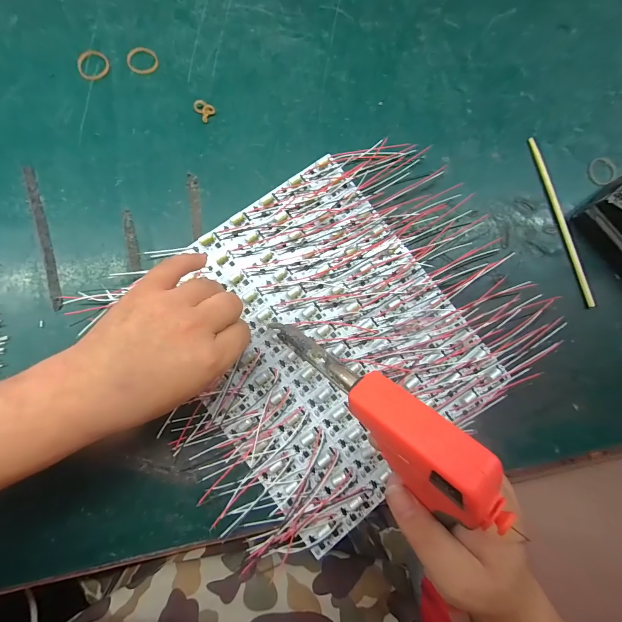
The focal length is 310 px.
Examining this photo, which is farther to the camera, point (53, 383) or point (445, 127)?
point (445, 127)

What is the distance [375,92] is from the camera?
0.337 m

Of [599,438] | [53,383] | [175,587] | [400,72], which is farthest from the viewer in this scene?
[400,72]

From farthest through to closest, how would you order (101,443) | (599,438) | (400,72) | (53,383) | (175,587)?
(400,72), (599,438), (101,443), (175,587), (53,383)

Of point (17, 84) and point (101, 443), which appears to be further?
point (17, 84)

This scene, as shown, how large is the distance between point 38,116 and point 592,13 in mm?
664

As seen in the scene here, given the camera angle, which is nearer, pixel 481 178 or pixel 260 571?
pixel 260 571

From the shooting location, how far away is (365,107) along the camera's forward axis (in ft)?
1.095

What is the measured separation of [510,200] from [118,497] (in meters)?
0.474

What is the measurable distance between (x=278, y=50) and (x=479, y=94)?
23.2cm

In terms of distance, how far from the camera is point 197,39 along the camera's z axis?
327mm

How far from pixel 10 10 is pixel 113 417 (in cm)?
43.3

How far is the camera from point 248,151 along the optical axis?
0.314m

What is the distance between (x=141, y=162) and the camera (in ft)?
0.981

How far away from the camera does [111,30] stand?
1.049 ft

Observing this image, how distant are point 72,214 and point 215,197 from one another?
0.131 metres

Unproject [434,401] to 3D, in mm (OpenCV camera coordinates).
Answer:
(117, 85, 288)

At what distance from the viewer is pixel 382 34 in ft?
1.148

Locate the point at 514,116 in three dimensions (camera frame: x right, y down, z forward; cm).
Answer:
(23.1, -22.2, 34.8)

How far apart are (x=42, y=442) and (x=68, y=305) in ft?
0.472

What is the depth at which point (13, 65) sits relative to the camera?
304 millimetres

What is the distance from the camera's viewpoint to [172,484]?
262mm

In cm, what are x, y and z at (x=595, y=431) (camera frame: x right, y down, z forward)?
(27.9, 11.8, 30.1)
